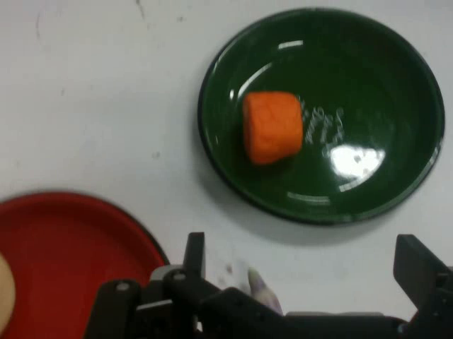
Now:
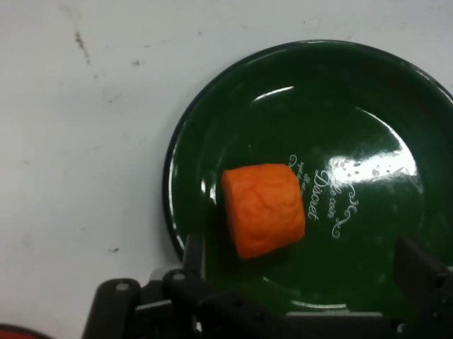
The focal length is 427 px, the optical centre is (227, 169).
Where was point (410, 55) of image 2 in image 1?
[397, 29]
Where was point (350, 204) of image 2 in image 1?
[338, 133]
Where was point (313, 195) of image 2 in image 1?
[311, 125]
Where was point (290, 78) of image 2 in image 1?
[301, 37]
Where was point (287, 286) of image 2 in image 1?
[284, 186]
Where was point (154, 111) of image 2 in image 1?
[192, 55]
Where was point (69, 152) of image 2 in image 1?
[124, 80]
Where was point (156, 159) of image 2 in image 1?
[192, 90]
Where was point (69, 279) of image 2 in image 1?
[120, 169]
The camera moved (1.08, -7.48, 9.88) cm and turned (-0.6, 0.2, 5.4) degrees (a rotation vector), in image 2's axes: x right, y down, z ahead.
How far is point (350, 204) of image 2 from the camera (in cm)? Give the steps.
Same point in image 1: (338, 133)
Lens distortion: small
Corrected for the turn = (338, 133) rotated by (0.6, -0.2, -5.4) degrees = (332, 118)
Parallax in y = 118 - 204 = -86 px
Pixels from centre = 118 - 169 = -51 px
Depth = (focal length · move down - pixels from centre · move ahead) / parallax = (427 · (-7.48) - (-51) · 9.88) / (-86) = (-3193.96 - (-503.88)) / (-86) = -2690.08 / (-86) = 31.3 cm
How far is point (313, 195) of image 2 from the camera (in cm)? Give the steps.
Same point in image 1: (311, 125)
Lens distortion: small
Corrected for the turn = (311, 125) rotated by (0.6, -0.2, -5.4) degrees = (305, 113)
Parallax in y = 113 - 195 = -82 px
Pixels from centre = 113 - 169 = -56 px
Depth = (focal length · move down - pixels from centre · move ahead) / parallax = (427 · (-7.48) - (-56) · 9.88) / (-82) = (-3193.96 - (-553.28)) / (-82) = -2640.68 / (-82) = 32.2 cm
